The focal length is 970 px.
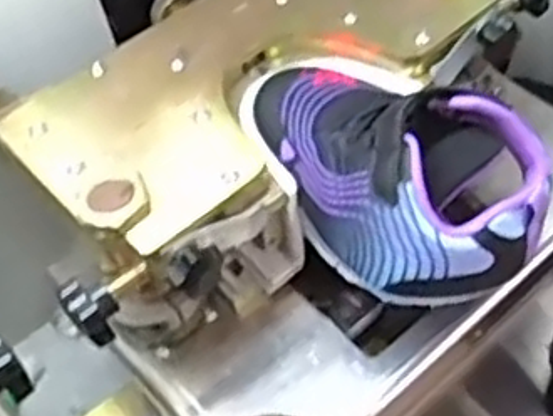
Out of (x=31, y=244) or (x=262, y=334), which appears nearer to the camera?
(x=262, y=334)

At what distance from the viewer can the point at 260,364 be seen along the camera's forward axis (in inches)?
22.11

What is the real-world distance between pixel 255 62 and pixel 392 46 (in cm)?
8.5

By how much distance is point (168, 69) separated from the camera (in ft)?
1.90

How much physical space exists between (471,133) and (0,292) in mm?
329

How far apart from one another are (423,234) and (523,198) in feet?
0.17

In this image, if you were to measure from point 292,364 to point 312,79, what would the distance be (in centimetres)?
16.3

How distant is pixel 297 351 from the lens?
0.56m

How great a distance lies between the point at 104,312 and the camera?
0.49 meters

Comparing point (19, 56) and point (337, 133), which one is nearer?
point (337, 133)

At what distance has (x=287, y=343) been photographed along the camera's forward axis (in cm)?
56.7

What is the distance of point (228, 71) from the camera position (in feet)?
1.91

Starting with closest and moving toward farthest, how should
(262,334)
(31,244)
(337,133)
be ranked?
(337,133) → (262,334) → (31,244)

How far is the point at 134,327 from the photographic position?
56.0cm

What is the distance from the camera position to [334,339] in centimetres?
55.9

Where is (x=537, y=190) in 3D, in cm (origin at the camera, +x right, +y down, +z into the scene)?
(12.3, -0.8, 44.8)

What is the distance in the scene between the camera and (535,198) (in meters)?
0.45

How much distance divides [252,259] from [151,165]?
0.291 feet

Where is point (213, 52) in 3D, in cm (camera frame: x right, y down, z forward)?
(-3.7, -9.3, 58.3)

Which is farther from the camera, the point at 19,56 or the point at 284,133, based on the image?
the point at 19,56

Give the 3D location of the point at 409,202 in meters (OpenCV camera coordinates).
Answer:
(0.064, -0.003, 0.460)

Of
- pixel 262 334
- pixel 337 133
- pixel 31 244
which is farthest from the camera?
pixel 31 244

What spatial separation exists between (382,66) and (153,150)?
0.472 feet
